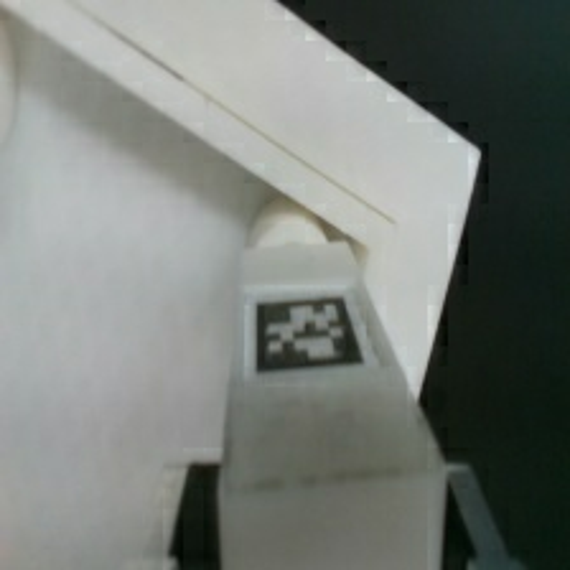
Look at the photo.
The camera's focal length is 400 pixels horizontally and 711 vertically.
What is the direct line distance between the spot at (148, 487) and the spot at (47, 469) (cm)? Around 3.9 cm.
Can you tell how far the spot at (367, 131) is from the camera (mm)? Around 117 mm.
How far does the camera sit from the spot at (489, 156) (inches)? Around 5.9 in.
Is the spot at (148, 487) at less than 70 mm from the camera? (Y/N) N.
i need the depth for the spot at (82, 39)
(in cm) Around 10.9 cm.
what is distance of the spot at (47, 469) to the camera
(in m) Around 0.156 m.
